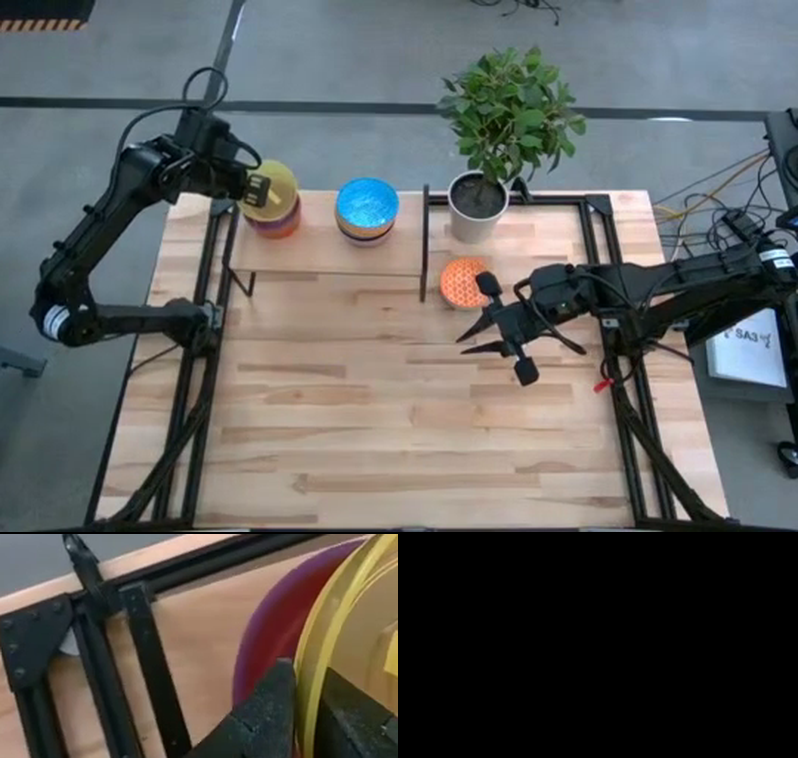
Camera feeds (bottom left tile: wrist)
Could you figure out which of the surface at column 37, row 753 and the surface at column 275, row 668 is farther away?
The surface at column 37, row 753 is further.
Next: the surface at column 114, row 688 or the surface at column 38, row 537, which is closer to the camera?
Should be the surface at column 114, row 688.
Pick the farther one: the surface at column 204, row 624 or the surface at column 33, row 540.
The surface at column 33, row 540, I'd say.
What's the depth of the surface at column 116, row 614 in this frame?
I'd say 38.4 centimeters.
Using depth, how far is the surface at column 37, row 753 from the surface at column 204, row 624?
Roughly 16.4 centimeters.
